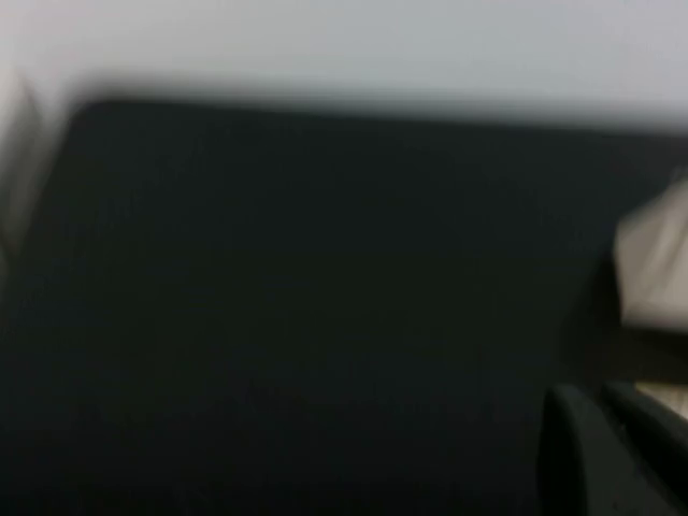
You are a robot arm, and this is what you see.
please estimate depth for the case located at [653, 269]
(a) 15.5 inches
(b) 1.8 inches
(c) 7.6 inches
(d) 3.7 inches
a
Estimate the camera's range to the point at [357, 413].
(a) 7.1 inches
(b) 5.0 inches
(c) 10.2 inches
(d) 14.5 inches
d
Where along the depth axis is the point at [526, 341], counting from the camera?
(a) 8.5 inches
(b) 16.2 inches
b
